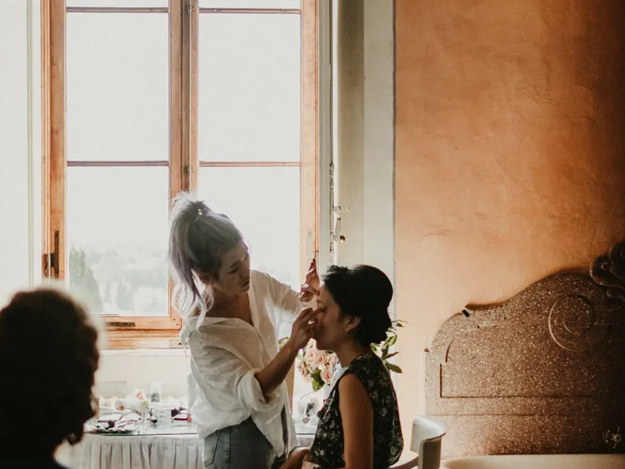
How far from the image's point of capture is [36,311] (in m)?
1.82

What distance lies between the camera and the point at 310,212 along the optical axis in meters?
6.10

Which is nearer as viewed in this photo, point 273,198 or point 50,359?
point 50,359

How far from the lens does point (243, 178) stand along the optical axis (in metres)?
6.13

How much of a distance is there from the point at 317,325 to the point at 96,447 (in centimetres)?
107

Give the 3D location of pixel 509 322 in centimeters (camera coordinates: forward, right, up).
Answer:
(548, 90, -40)

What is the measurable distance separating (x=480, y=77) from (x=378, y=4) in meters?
0.57

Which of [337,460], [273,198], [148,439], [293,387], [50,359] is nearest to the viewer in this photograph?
[50,359]

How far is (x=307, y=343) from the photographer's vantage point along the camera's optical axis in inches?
150

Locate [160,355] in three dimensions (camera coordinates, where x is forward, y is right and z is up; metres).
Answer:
(5.93, -0.75, -0.60)

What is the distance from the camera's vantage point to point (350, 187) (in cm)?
550

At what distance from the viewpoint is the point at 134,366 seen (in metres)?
5.93

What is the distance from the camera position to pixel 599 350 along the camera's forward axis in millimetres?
5488

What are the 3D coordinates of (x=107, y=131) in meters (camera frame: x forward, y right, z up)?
(6.11, -1.04, 0.52)

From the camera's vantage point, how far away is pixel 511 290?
5.51 meters

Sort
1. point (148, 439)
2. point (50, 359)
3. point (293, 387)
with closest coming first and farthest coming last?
point (50, 359), point (148, 439), point (293, 387)

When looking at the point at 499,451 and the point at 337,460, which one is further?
the point at 499,451

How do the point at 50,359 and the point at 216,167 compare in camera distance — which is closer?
the point at 50,359

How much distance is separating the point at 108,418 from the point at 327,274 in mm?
1360

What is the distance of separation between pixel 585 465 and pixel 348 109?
75.1 inches

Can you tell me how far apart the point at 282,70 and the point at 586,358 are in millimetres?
2089

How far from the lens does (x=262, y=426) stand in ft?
12.6

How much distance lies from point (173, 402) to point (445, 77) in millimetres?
1914
